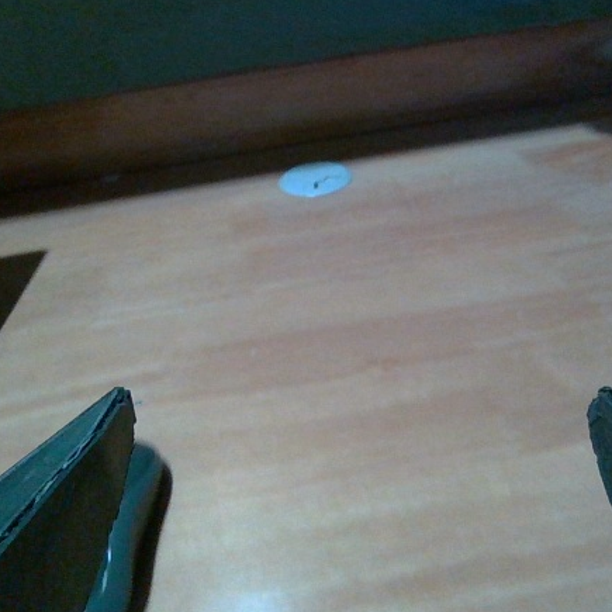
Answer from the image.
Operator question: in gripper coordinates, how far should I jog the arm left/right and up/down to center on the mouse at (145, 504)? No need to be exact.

Move the gripper 8 cm to the left and 13 cm down.

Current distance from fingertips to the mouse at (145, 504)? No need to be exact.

Looks like 17 cm.

